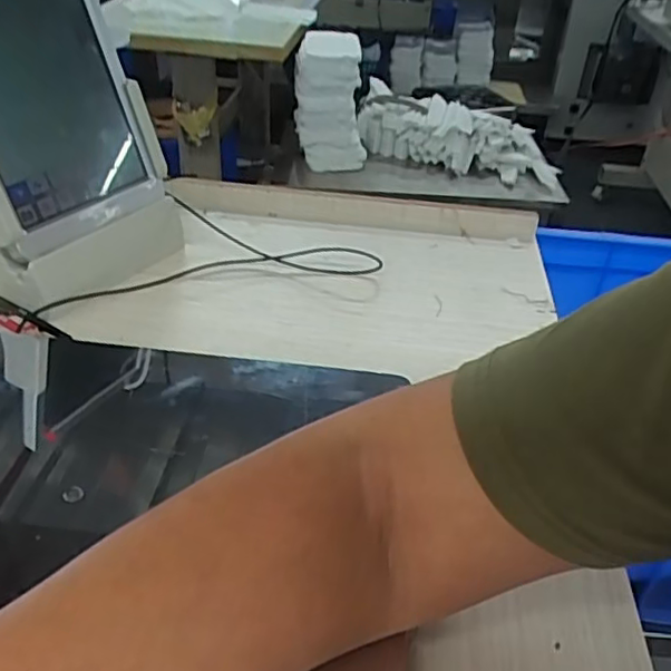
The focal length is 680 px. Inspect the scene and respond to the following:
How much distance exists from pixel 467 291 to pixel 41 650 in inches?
16.50

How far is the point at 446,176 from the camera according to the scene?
160.5cm

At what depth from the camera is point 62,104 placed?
0.505 meters

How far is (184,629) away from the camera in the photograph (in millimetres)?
231

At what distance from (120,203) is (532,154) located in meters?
1.367

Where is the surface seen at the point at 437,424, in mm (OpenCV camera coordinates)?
(39, 34, 261)

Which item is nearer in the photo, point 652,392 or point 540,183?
point 652,392

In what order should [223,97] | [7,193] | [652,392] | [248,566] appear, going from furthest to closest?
[223,97] > [7,193] > [248,566] > [652,392]

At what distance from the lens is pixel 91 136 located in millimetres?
528

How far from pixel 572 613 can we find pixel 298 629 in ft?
0.485

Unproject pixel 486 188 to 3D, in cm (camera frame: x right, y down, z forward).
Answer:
(35.8, -34.7, 160.1)

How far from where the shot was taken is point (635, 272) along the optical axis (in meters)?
0.765

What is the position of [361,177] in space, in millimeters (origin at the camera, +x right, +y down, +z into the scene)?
(62, -376, 1612)

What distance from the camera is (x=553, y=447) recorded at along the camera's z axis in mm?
231

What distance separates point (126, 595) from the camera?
0.754ft

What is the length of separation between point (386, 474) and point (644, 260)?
604 millimetres

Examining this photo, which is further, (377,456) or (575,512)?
(377,456)

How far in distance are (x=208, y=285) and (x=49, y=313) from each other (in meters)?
0.122

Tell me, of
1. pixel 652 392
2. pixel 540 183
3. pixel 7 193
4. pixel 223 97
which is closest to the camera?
pixel 652 392

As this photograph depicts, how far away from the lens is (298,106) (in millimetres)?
1627

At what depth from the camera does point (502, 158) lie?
1.634 m

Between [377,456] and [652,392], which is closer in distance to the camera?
[652,392]

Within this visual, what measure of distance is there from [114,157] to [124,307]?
12.8 centimetres
